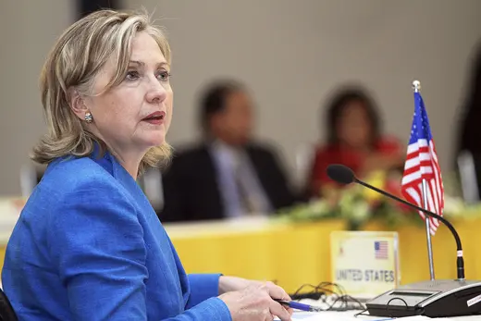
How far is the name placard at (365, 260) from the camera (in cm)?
535.9
